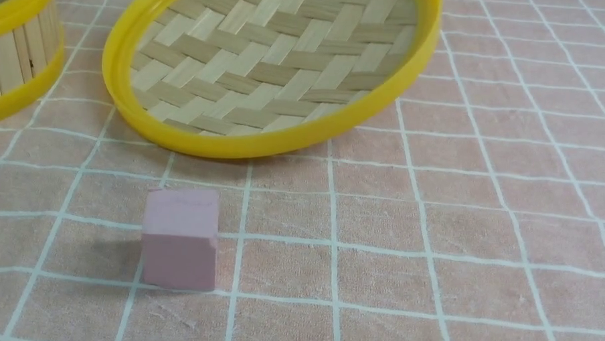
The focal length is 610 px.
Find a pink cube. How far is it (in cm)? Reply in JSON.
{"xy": [183, 210], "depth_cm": 28.2}
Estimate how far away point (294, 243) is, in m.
0.318
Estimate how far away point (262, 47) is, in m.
0.439
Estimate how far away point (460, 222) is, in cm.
33.4
